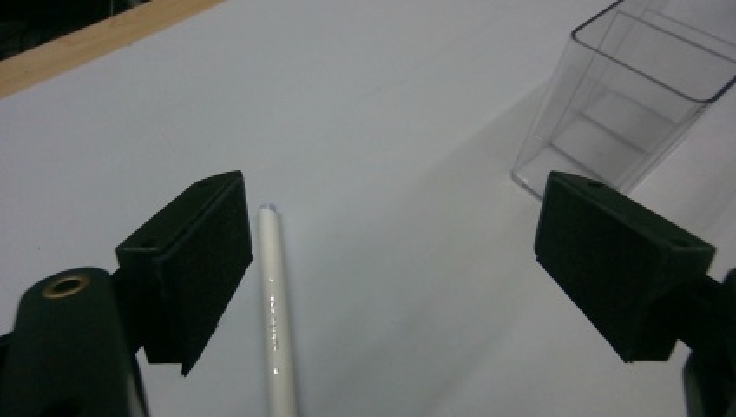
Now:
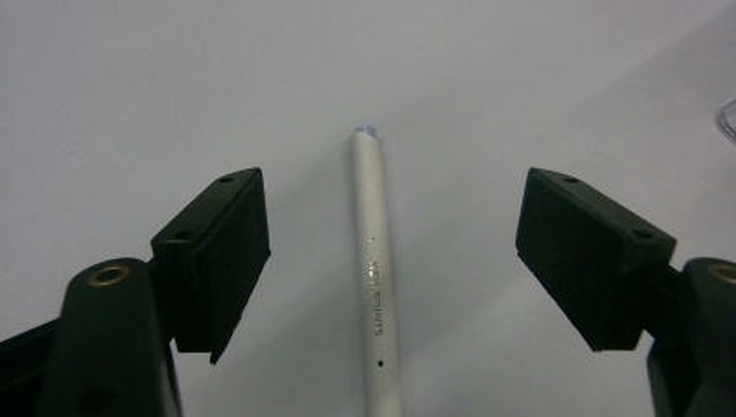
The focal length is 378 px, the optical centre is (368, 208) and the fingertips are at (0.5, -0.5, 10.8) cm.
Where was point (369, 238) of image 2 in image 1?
[269, 278]
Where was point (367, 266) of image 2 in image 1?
[268, 299]
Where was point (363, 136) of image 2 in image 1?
[265, 211]
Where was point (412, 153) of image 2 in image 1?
[304, 220]
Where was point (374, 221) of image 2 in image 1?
[272, 269]
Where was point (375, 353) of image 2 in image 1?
[273, 362]
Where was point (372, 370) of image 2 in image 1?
[271, 376]
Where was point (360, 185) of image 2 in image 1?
[262, 244]
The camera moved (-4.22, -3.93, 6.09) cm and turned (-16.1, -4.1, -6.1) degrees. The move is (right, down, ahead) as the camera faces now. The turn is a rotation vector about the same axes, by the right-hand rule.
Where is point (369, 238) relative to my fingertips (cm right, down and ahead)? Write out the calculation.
In image 1: (269, 278)
Lens distortion: small
Without the rotation = (269, 278) rotated by (16.1, 4.1, 6.1) degrees = (297, 162)
Disparity in y = 162 - 238 = -76 px
Pixels from centre = 162 - 208 = -46 px
Depth = (focal length * move down - pixels from centre * move ahead) / disparity = (378 * (-3.93) - (-46) * 6.09) / (-76) = (-1485.54 - (-280.14)) / (-76) = -1205.4 / (-76) = 15.9 cm
Right of the camera = (x - centre x) * depth / focal length = (369 - 368) * 15.9 / 378 = 0.0 cm
Down from the camera = (y - centre y) * depth / focal length = (238 - 208) * 15.9 / 378 = 1.3 cm
Offset = (right, down, depth) - fingertips = (0.0, 1.3, 15.9) - (0.5, -0.5, 10.8) = (-0.5, 1.8, 5.1) cm
Between the fingers? no
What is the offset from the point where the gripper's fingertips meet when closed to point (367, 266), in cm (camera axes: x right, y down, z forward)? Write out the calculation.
In image 1: (268, 299)
Lens distortion: small
Without the rotation = (268, 299) rotated by (16.1, 4.1, 6.1) degrees = (295, 181)
Disparity in y = 181 - 266 = -85 px
Pixels from centre = 181 - 208 = -27 px
Depth = (focal length * move down - pixels from centre * move ahead) / disparity = (378 * (-3.93) - (-27) * 6.09) / (-85) = (-1485.54 - (-164.43)) / (-85) = -1321.11 / (-85) = 15.5 cm
Right of the camera = (x - centre x) * depth / focal length = (367 - 368) * 15.5 / 378 = 0.0 cm
Down from the camera = (y - centre y) * depth / focal length = (266 - 208) * 15.5 / 378 = 2.4 cm
Offset = (right, down, depth) - fingertips = (0.0, 2.4, 15.5) - (0.5, -0.5, 10.8) = (-0.5, 2.9, 4.7) cm
Between the fingers? no
